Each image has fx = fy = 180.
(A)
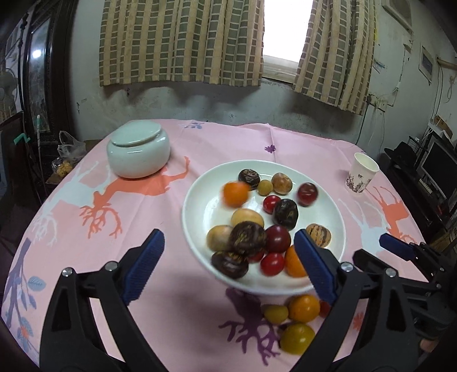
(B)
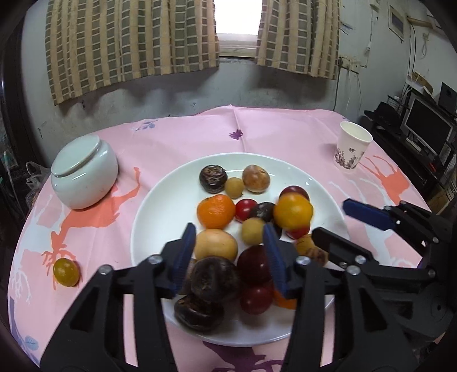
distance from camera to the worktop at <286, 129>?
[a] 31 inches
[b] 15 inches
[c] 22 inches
b

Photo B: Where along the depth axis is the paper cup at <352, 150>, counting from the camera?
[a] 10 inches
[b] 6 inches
a

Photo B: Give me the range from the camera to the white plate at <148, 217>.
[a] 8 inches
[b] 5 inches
a

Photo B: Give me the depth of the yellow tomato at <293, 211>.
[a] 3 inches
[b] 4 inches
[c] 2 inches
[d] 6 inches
d

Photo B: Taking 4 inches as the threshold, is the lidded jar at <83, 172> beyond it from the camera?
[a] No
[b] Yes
b

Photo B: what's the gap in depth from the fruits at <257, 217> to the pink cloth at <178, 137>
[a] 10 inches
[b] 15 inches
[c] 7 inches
c

